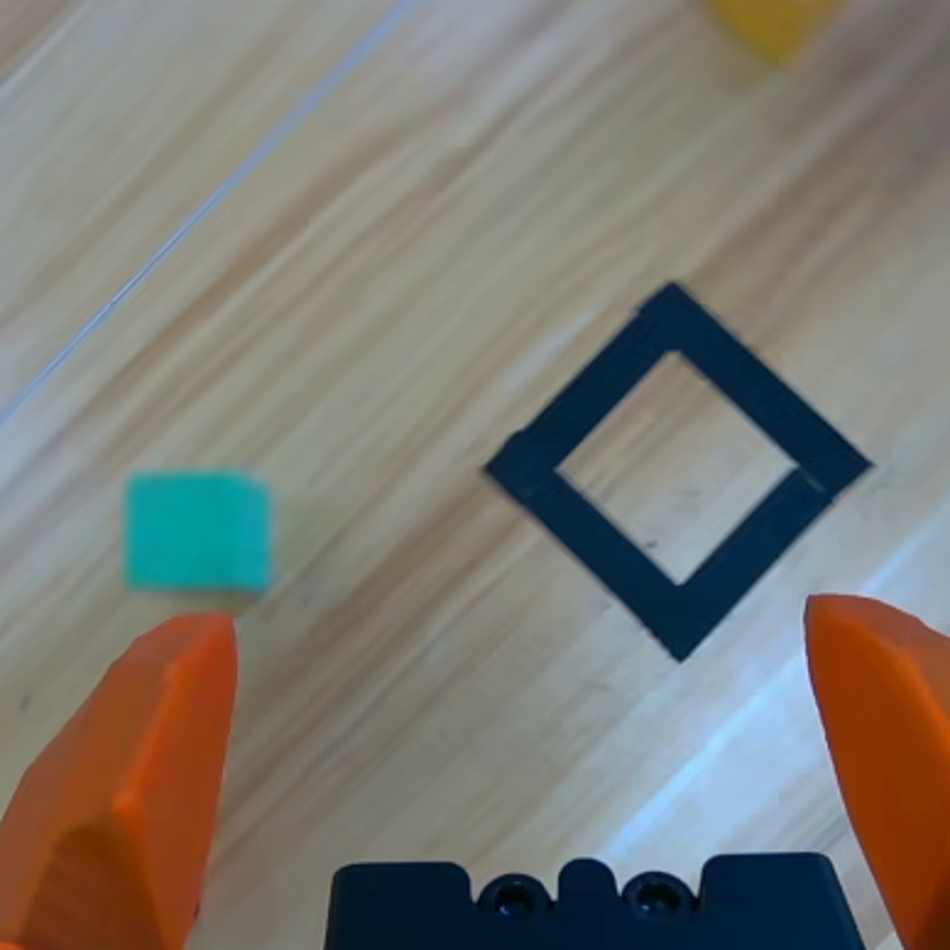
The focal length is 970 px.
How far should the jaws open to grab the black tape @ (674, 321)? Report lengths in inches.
3.9 inches.
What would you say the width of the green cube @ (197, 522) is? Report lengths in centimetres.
5.1 centimetres.
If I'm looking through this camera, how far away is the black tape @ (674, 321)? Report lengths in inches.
14.2 inches.
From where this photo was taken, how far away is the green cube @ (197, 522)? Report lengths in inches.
13.1 inches.
